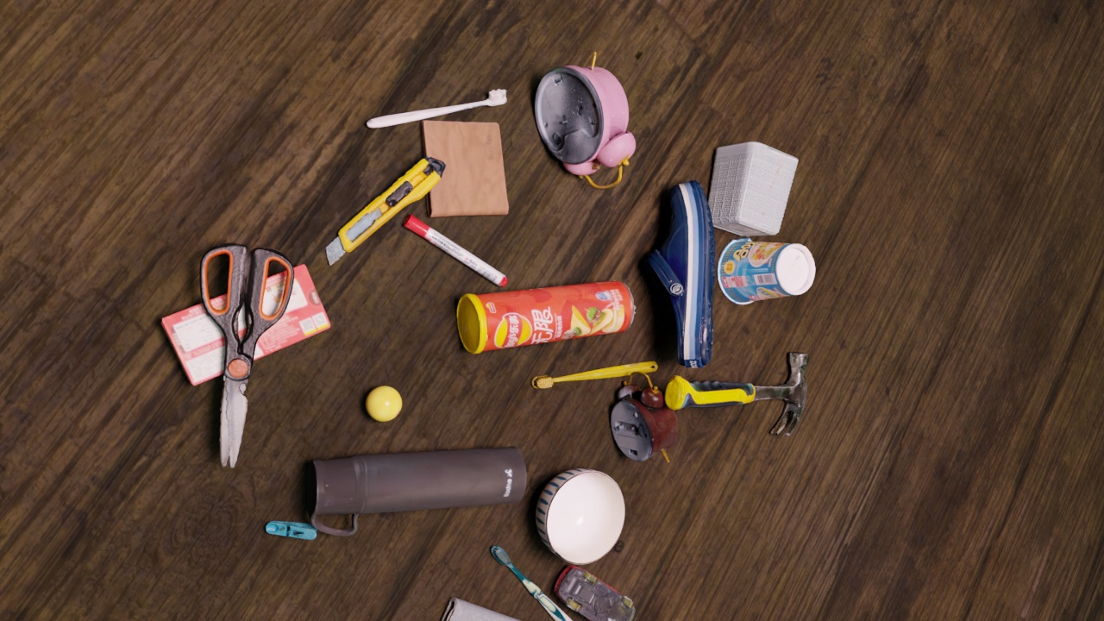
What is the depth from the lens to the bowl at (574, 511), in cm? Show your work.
Edge pixels: (580, 468), (580, 565)
Physical size parallel to the image plane ≈ 12.2 cm
Size in the image = 565 - 468 = 97 px
Focal length ≈ 790 px
Distance from the camera = focal length × physical size / size in the image = 790 × 12.2 / 97 = 99.4 cm
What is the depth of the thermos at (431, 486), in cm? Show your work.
Edge pixels: (314, 501), (527, 472)
Physical size parallel to the image plane ≈ 24.7 cm
Size in the image = √((527 - 314)² + (501 - 472)²) = 215 px
Distance from the camera = focal length × physical size / size in the image = 790 × 24.7 / 215 = 90.8 cm
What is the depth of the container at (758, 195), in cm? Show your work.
Edge pixels: (753, 141), (753, 236)
Physical size parallel to the image plane ≈ 13.3 cm
Size in the image = 236 - 141 = 95 px
Distance from the camera = focal length × physical size / size in the image = 790 × 13.3 / 95 = 110.6 cm
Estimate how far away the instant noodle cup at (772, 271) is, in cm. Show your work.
Edge pixels: (716, 271), (815, 271)
Physical size parallel to the image plane ≈ 14.0 cm
Size in the image = 815 - 716 = 99 px
Distance from the camera = focal length × physical size / size in the image = 790 × 14.0 / 99 = 111.7 cm
